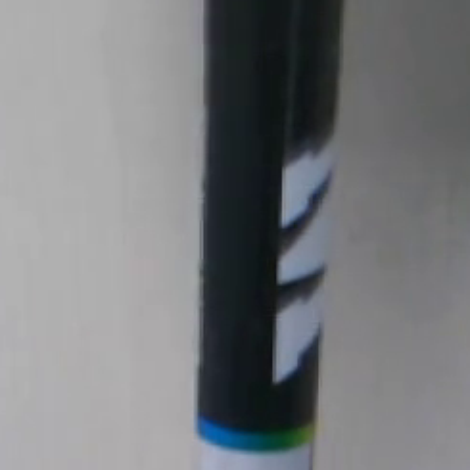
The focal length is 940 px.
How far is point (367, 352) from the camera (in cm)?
15.3
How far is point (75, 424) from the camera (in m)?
0.18
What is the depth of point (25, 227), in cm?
17.4
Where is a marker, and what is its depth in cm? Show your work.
Position in the image: (261, 336)
Endpoints: (197, 410), (316, 413)
Size in the image = √((316 − 197)² + (413 − 410)²) = 119 px
Actual size ≈ 1.4 cm
Distance = focal length × actual size ÷ size in the image = 940 × 1.4 ÷ 119 = 11.1 cm
